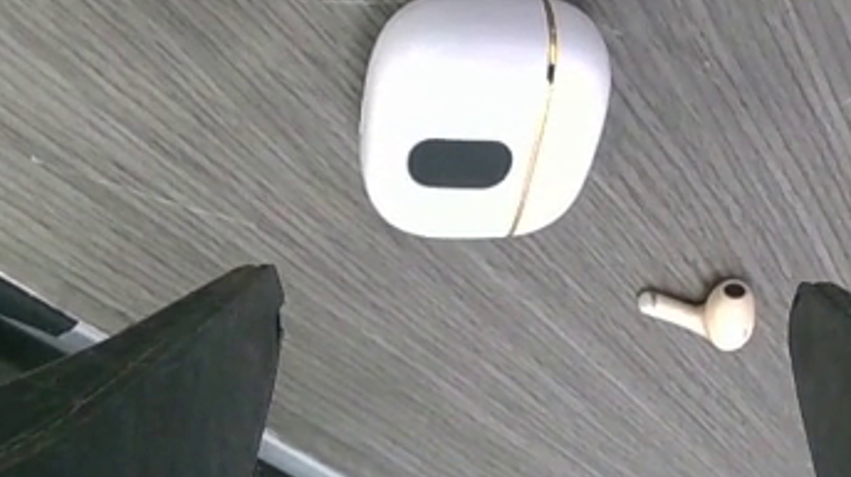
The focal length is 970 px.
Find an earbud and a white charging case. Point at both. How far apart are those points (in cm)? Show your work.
Earbud: at (723, 317), depth ≈ 25.1 cm
White charging case: at (486, 92), depth ≈ 16.6 cm
Gap in the image plane ≈ 7.5 cm
Depth gap = 25.1 - 16.6 = 8.5 cm
Total distance = √(gap in the image plane² + depth gap²) = √(7.5² + 8.5²) = 11.3 cm
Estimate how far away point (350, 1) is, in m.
0.174
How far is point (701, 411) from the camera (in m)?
0.304
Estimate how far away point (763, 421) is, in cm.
31.6
